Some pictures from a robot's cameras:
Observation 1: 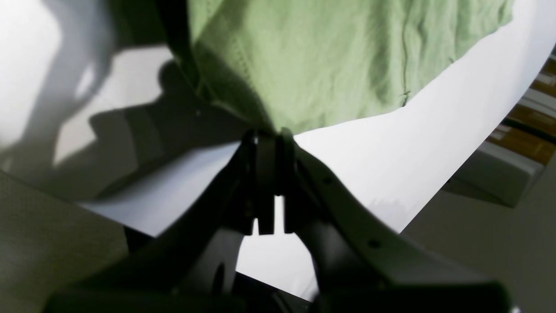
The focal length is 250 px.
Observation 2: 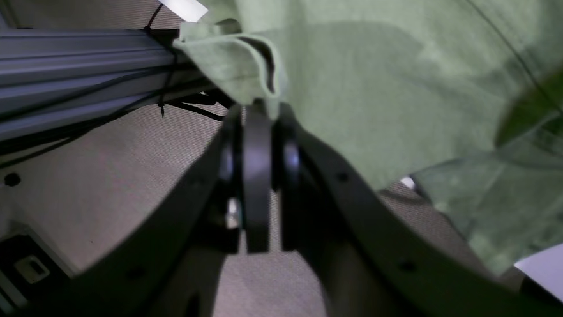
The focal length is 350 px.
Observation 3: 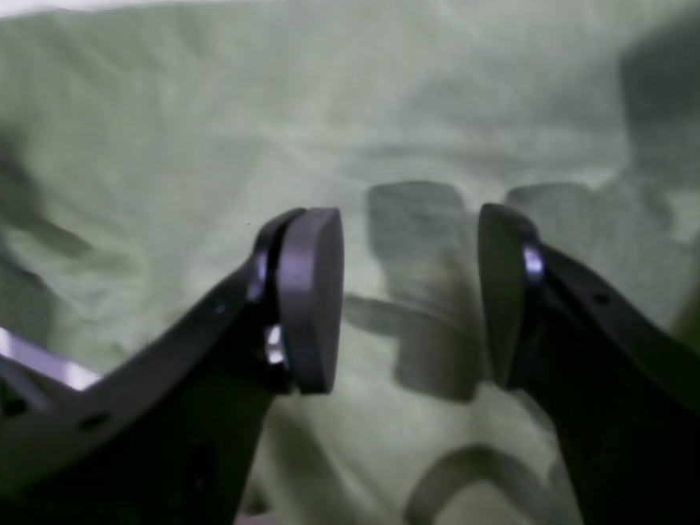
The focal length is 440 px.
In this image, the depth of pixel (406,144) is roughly 0.173 m.
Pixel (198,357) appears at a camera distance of 0.070 m.
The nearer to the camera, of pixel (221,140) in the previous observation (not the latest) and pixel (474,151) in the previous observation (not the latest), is pixel (221,140) in the previous observation (not the latest).
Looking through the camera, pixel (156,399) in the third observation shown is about 0.062 m away.
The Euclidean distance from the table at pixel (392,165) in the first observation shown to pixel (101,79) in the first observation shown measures 0.278 m.
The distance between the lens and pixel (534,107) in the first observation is 1.270 m.
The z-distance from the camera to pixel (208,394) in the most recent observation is 0.073 m.
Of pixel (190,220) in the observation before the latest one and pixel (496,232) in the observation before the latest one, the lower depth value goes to pixel (190,220) in the observation before the latest one.
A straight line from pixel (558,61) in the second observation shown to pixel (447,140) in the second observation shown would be 0.062 m long.
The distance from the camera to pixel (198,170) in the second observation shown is 0.085 m.
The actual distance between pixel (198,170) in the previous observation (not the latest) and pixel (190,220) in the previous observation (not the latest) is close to 0.019 m.
